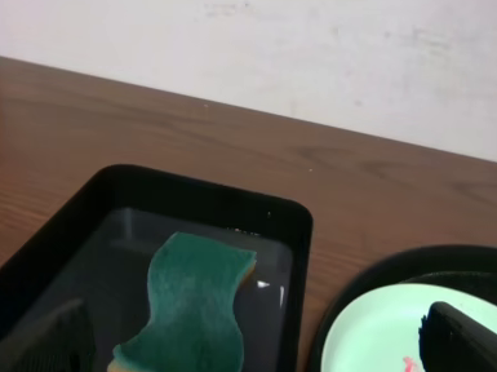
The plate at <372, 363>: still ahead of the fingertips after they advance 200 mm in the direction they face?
Nope

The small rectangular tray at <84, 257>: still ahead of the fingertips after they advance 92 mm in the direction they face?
Yep

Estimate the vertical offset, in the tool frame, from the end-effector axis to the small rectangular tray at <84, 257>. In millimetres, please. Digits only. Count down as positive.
+130

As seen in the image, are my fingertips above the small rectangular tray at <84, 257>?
Nope

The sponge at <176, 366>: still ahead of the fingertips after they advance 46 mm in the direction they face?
Yep

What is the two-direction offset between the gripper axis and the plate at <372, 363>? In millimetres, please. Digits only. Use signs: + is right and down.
[+75, +160]

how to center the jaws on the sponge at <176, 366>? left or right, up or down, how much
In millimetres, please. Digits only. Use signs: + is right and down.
[-45, +123]

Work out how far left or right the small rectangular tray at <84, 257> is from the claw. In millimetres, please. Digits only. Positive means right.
-136

